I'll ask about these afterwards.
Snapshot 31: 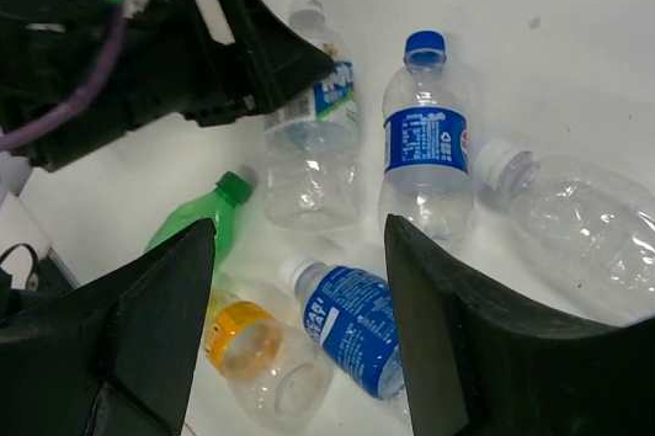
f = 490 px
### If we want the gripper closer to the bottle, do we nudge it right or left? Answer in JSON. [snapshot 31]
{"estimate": "right"}

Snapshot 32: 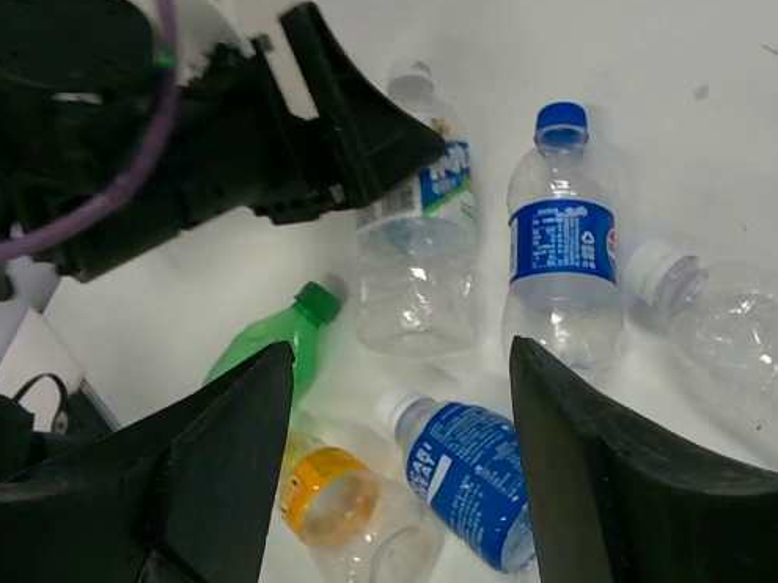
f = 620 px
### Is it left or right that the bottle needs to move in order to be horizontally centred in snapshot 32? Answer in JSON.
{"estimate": "left"}

